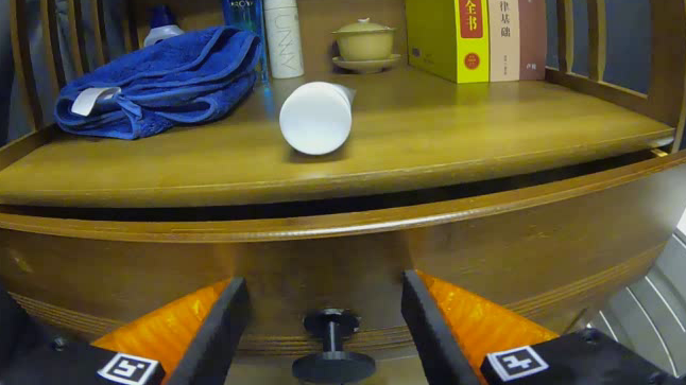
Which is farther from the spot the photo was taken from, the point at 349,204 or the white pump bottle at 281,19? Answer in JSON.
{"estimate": "white pump bottle at 281,19"}
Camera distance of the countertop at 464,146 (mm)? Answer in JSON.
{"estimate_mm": 185}
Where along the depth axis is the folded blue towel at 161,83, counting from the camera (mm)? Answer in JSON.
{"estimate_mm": 232}
